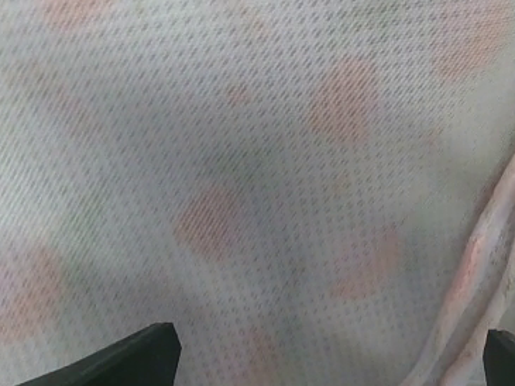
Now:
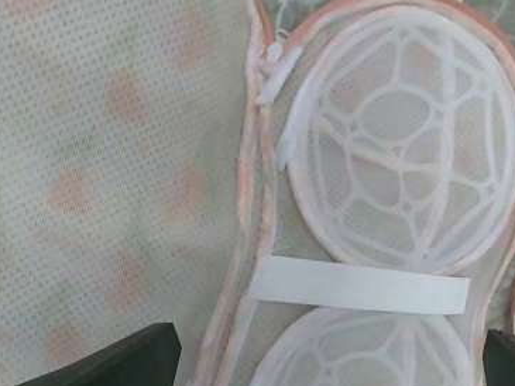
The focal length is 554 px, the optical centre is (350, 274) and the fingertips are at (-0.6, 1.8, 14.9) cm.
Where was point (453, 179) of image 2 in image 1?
out of view
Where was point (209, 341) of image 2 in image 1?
out of view
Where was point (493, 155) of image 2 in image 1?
out of view
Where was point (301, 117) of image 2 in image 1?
out of view
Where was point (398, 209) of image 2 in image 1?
out of view
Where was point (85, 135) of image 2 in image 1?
[261, 145]
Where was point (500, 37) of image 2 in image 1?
out of view
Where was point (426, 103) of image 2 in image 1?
out of view
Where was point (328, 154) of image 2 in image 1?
out of view
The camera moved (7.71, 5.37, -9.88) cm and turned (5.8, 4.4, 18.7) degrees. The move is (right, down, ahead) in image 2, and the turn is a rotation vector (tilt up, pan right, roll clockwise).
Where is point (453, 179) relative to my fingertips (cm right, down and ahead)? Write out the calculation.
In image 1: out of view, so can't triangulate
Depth ≈ 33.6 cm
Right of the camera = (x - centre x) × depth / focal length = (453 - 350) × 33.6 / 554 = 6.2 cm
Down from the camera = (y - centre y) × depth / focal length = (179 - 274) × 33.6 / 554 = -5.8 cm
Offset = (right, down, depth) - fingertips = (6.2, -5.8, 33.6) - (-0.6, 1.8, 14.9) = (6.8, -7.6, 18.7) cm
Would the fingertips close on that exact spot? no
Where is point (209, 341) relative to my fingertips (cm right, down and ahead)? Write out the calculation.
In image 1: out of view, so can't triangulate
Depth ≈ 27.5 cm
Right of the camera = (x - centre x) × depth / focal length = (209 - 350) × 27.5 / 554 = -7.0 cm
Down from the camera = (y - centre y) × depth / focal length = (341 - 274) × 27.5 / 554 = 3.3 cm
Offset = (right, down, depth) - fingertips = (-7.0, 3.3, 27.5) - (-0.6, 1.8, 14.9) = (-6.4, 1.5, 12.6) cm
Would the fingertips close on that exact spot? no
